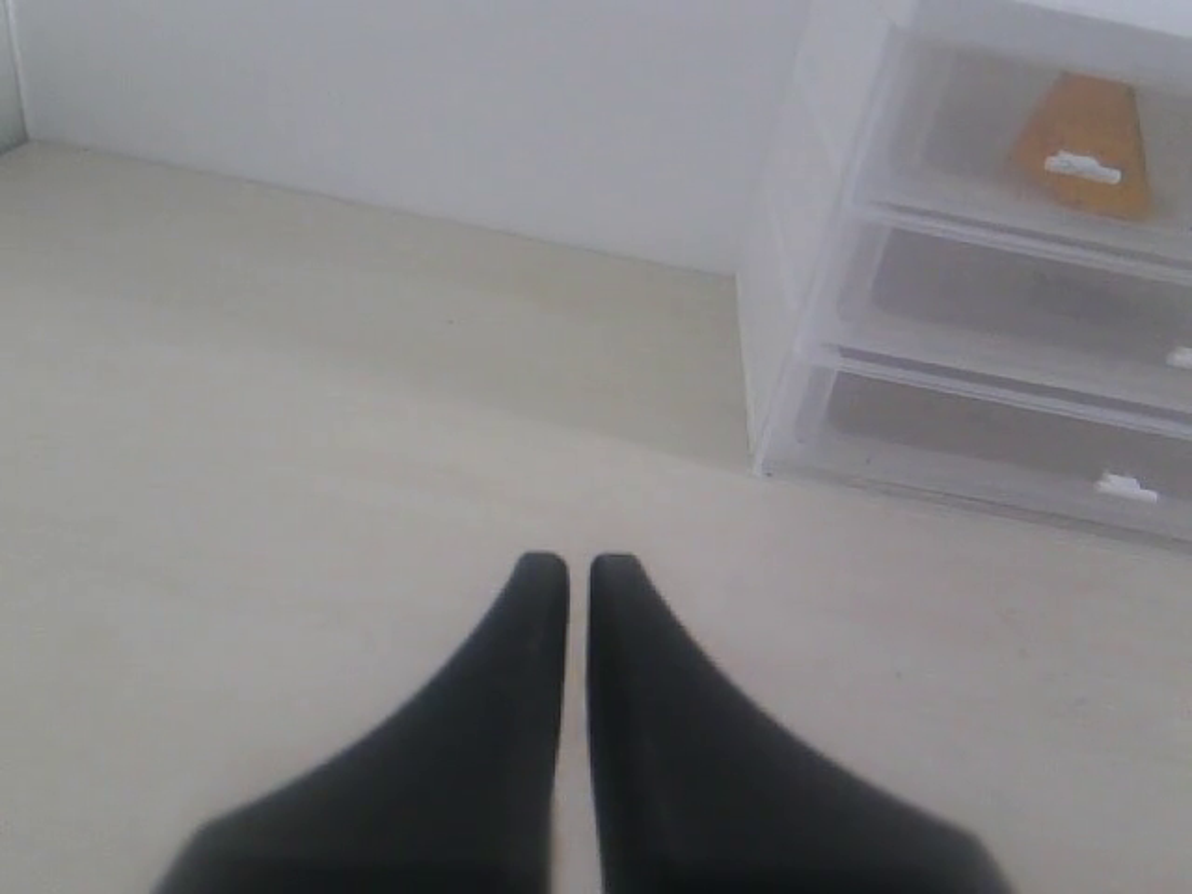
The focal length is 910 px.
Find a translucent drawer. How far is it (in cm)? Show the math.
Pixel: (928, 298)
Opposite edges: (1003, 375), (1025, 256)
Apparent size = sqrt((1025 - 1003)^2 + (375 - 256)^2) = 121 px
Physical size: about 5.8 cm
Depth = focal length * physical size / apparent size = 910 * 5.8 / 121 = 43.6 cm
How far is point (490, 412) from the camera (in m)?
0.475
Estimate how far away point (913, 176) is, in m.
0.389
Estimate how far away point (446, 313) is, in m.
0.558
